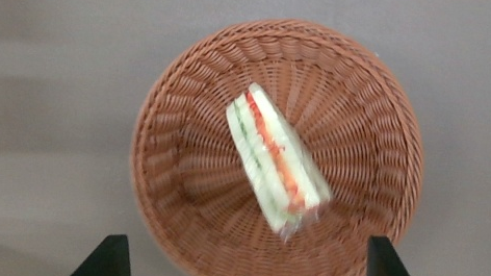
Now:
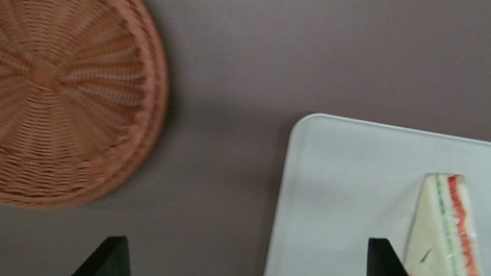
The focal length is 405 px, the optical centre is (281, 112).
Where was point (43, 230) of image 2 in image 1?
out of view
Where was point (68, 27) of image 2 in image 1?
[297, 108]
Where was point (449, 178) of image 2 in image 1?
out of view
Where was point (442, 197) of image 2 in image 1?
out of view
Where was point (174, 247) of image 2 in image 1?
out of view
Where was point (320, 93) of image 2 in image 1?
out of view
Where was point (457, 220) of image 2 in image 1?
out of view
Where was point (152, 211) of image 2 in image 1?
out of view
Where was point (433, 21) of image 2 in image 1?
out of view
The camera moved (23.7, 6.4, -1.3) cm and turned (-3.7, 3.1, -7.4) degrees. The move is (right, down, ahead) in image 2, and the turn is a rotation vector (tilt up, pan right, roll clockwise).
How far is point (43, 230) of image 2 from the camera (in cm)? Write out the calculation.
Same point in image 1: out of view, so can't triangulate
Depth by eye ~ 51.0 cm
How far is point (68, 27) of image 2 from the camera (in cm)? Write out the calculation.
Same point in image 1: (297, 108)
Lens distortion: small
Corrected for the turn = (297, 108) rotated by (3.7, -3.1, 7.4) degrees = (277, 83)
Parallax in x = 277 - 68 = 209 px
Pixels from centre = 277 - 281 = -4 px
Depth = (focal length * move right - pixels from centre * move ahead) / parallax = (405 * 23.7 - (-4) * (-1.3)) / 209 = (9598.5 - 5.2) / 209 = 9593.3 / 209 = 45.9 cm
